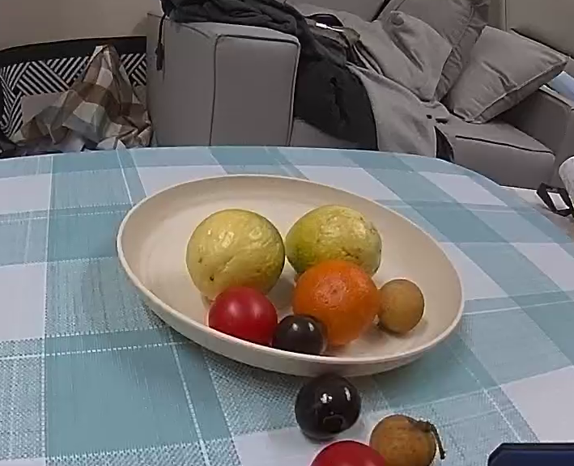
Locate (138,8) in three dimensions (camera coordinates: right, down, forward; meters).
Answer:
(-0.439, -0.761, 1.480)

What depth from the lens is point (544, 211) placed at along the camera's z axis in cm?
83.1

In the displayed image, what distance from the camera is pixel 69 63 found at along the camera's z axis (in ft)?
4.671

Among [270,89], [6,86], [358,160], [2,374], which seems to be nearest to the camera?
[2,374]

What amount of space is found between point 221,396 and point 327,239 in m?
0.098

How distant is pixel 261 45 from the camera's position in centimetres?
94.4

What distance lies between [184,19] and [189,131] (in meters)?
0.271

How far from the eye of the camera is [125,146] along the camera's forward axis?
53.99 inches

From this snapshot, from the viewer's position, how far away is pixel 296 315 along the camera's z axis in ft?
0.706

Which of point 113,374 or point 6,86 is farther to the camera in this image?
point 6,86

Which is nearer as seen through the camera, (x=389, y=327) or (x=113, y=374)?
(x=113, y=374)

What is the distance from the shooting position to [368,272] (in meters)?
0.264

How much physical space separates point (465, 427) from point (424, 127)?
3.375 ft

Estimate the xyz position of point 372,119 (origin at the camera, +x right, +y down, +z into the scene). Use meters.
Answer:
(0.200, -0.258, 1.098)

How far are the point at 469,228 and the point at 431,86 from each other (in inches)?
40.20

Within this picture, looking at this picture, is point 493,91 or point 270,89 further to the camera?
point 493,91

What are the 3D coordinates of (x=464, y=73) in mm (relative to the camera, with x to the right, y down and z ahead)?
(577, -515, 1458)

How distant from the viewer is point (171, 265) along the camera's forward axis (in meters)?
0.278

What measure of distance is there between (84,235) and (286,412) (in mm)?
186

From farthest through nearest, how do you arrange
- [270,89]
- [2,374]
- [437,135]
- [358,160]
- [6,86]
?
[6,86]
[437,135]
[270,89]
[358,160]
[2,374]

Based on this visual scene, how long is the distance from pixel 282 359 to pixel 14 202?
0.849 feet

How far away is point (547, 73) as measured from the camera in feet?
4.698

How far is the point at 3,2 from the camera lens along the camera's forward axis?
50.61 inches
